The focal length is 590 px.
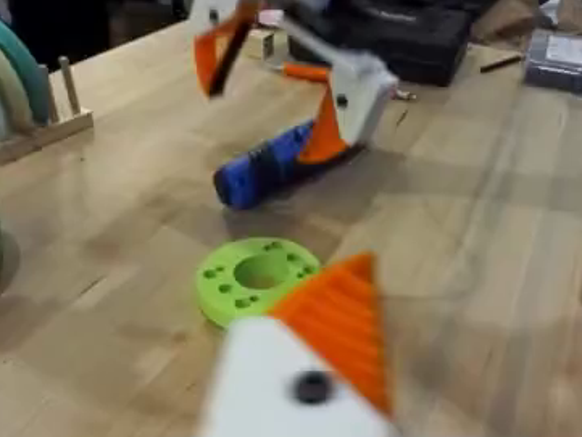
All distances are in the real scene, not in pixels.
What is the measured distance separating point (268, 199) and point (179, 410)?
233mm

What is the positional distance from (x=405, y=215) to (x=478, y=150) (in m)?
0.161

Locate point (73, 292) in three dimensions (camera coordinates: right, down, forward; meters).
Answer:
(-0.151, 0.052, 0.425)

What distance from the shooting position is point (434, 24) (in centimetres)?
80.7

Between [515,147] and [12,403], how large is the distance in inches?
20.67

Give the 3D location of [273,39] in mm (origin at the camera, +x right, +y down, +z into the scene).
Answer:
(-25, -271, 910)

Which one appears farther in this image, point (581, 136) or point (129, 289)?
point (581, 136)

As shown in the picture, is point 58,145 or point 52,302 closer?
point 52,302

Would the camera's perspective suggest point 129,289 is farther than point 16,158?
No

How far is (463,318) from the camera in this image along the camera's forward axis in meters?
0.404

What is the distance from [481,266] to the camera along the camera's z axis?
17.83 inches

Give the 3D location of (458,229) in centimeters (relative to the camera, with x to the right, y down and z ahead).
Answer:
(14.5, 1.0, 49.6)

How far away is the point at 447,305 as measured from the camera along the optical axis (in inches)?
16.33

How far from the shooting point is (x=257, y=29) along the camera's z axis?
3.108 feet

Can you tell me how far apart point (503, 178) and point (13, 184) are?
0.455 m

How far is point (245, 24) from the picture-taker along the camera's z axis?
49.9 cm

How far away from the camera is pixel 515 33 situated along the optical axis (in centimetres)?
156.0

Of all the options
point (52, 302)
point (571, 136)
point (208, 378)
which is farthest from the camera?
point (571, 136)

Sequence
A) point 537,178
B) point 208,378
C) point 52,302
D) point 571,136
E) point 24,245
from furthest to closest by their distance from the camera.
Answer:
point 571,136 > point 537,178 > point 24,245 > point 52,302 > point 208,378

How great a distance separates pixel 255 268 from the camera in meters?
0.428

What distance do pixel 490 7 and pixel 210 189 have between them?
140.5cm

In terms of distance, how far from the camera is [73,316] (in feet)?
1.328

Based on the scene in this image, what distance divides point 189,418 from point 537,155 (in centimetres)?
46.4
